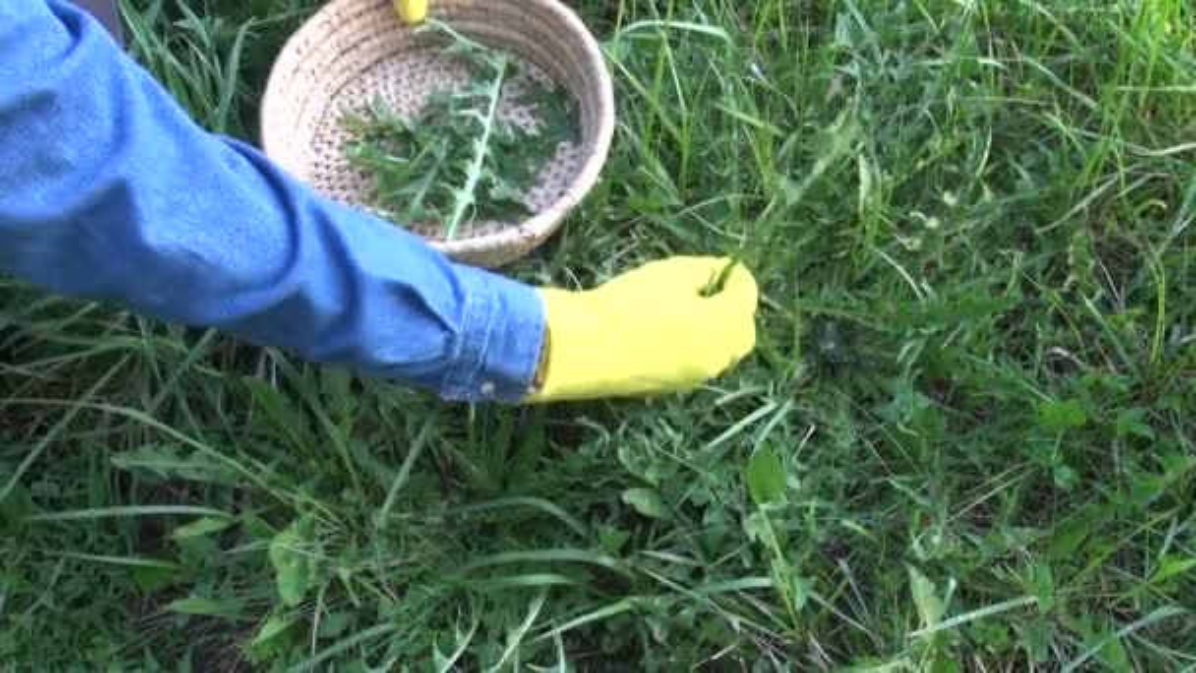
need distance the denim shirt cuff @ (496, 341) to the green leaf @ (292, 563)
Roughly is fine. Approximately 27 centimeters.
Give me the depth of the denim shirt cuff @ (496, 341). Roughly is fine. Approximately 183 centimeters.
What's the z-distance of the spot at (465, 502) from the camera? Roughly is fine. Approximately 196 centimeters.
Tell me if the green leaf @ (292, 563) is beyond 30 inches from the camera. Yes.
